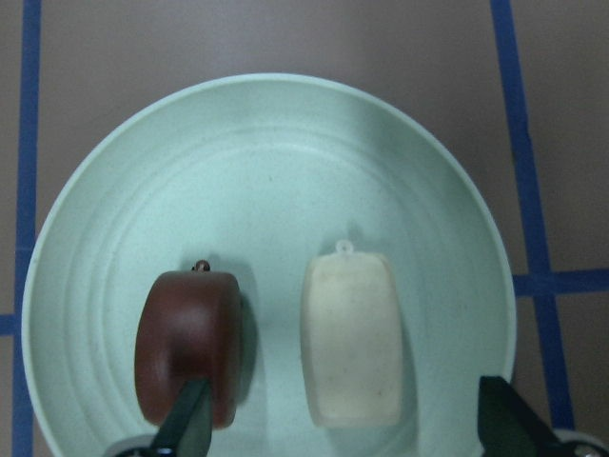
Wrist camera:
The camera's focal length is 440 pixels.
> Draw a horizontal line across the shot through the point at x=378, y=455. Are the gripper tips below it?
No.
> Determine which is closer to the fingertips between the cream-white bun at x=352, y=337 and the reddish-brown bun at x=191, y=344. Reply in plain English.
Of the cream-white bun at x=352, y=337 and the reddish-brown bun at x=191, y=344, the fingers are closer to the cream-white bun.
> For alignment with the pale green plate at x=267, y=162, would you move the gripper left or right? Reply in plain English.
To bring the tool in line with the pale green plate, nudge it left.
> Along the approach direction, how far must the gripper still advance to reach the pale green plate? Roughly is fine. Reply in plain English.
Depth-wise, along the approach, the pale green plate lies in front of the fingers by 2 inches.
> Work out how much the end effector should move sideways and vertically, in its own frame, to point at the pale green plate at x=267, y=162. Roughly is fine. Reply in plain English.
In the gripper frame, pointing the fingers straight at the pale green plate at x=267, y=162 calls for a shift of 1 inch to the left and 3 inches up.
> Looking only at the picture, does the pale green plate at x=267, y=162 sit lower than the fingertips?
No.
